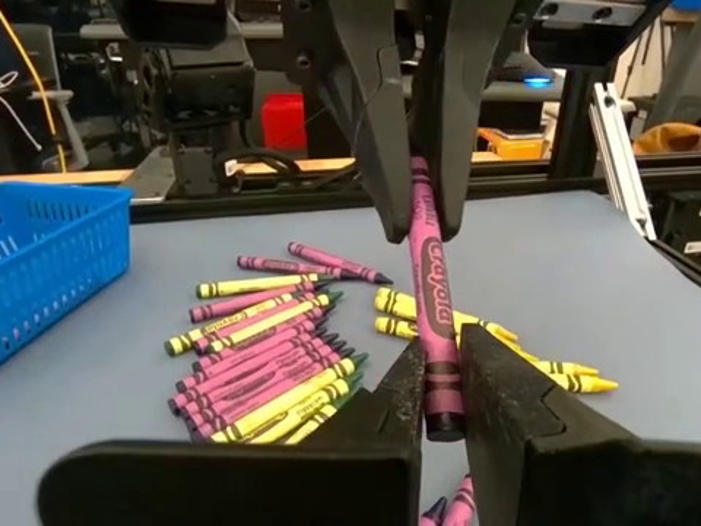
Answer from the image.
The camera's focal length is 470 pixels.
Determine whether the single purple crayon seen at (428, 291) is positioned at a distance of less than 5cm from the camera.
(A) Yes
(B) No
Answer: (B) No
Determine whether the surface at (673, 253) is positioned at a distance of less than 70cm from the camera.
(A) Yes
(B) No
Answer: (A) Yes
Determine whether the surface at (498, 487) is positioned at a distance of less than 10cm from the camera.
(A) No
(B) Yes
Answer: (B) Yes
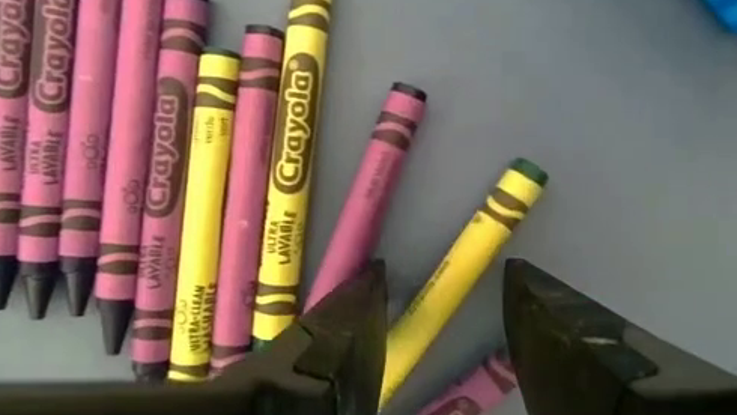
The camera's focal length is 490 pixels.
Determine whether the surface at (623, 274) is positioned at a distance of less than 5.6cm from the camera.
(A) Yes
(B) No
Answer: (B) No
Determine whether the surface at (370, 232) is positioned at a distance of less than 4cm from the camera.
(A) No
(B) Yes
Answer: (A) No
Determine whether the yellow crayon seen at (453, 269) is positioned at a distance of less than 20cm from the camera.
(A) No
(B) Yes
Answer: (B) Yes
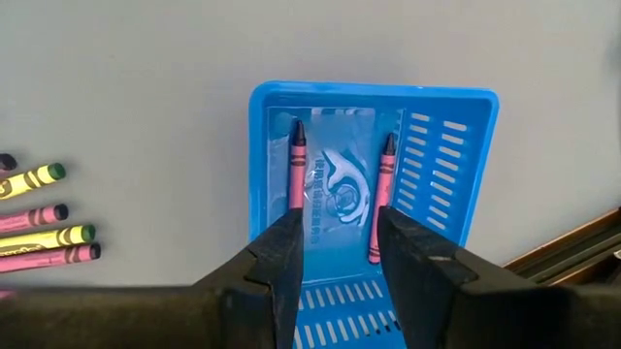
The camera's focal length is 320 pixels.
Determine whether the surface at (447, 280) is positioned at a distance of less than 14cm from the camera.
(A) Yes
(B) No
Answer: (A) Yes
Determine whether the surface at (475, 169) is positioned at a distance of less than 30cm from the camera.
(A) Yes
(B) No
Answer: (A) Yes
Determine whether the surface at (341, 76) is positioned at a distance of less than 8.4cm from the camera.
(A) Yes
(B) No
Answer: (B) No
